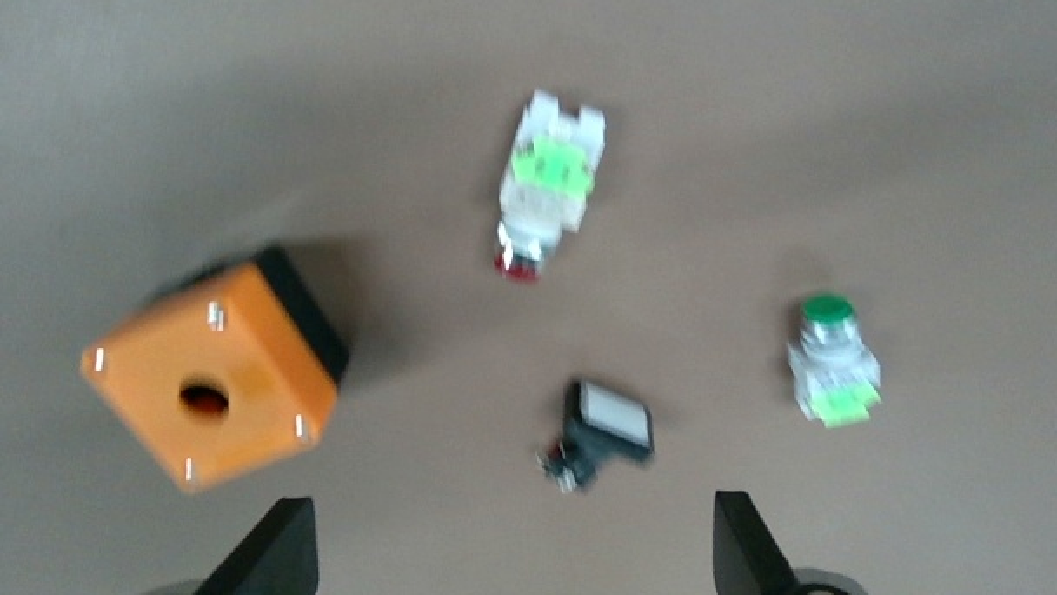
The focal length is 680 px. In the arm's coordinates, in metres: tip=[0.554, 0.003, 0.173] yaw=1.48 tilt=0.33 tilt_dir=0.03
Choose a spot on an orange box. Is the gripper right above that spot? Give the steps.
Orange box: at (221, 373)
Where the gripper would land: (522, 248)
Gap right in the image ≈ -0.128 m
Gap up in the image ≈ -0.035 m
Image right, in the arm's axes = (cos(yaw), sin(yaw)) = (cos(1.48), sin(1.48)) = (0.091, 0.996)
Image up, in the arm's axes = (-sin(yaw), cos(yaw)) = (-0.996, 0.091)
Move = gap right · image right + gap up · image up = -0.128 · (0.091, 0.996) + (-0.035) · (-0.996, 0.091) = (0.023, -0.131) m
Target = tip + move = (0.554, 0.003) + (0.023, -0.131) = (0.577, -0.128) m
Length of the move = √(0.023² + (-0.131)²) = 0.133 m
Lined up (within 0.02 m)? 0.133 ≥ 0.02, so no
